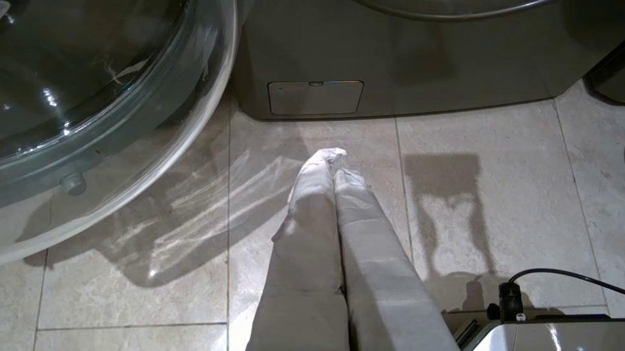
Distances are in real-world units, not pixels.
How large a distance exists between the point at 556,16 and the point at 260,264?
23.40 inches

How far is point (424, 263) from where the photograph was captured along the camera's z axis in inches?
28.89

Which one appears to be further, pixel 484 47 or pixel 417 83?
pixel 417 83

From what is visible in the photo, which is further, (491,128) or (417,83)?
(491,128)

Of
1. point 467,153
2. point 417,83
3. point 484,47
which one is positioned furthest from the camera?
point 467,153

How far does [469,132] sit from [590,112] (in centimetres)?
25.7

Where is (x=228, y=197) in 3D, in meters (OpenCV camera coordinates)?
(-0.160, 0.041, 0.766)

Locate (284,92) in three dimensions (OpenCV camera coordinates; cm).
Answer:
(-4.9, -14.4, 71.2)

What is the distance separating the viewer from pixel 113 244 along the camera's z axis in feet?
2.373

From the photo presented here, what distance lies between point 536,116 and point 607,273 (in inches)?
12.81

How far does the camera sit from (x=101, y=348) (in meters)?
0.659

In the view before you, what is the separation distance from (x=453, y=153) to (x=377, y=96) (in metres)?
0.198

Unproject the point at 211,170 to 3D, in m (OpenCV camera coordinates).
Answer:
(-0.195, -0.009, 0.784)

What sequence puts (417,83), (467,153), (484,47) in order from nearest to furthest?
(484,47), (417,83), (467,153)

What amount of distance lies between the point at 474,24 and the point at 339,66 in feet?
0.649

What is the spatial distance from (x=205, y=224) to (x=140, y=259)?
131mm

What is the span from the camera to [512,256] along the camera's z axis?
0.743 meters

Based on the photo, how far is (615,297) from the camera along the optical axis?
2.367 ft

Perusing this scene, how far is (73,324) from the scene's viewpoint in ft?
2.199

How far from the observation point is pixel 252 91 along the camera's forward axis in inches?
27.97

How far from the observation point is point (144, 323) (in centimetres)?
67.7

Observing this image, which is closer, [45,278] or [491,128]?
[45,278]

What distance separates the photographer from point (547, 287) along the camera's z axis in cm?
72.5
